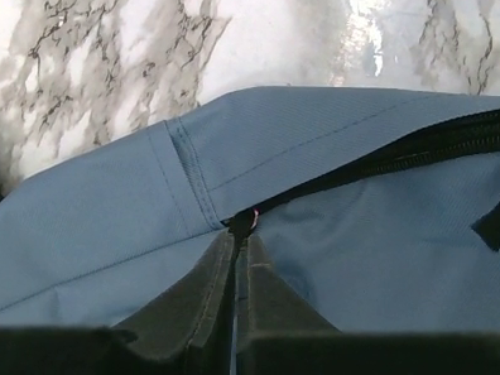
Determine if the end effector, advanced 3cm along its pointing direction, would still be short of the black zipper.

yes

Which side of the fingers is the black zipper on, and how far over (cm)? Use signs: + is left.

-9.0

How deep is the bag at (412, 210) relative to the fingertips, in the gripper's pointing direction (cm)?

4.1

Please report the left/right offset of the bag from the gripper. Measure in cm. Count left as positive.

-6.9

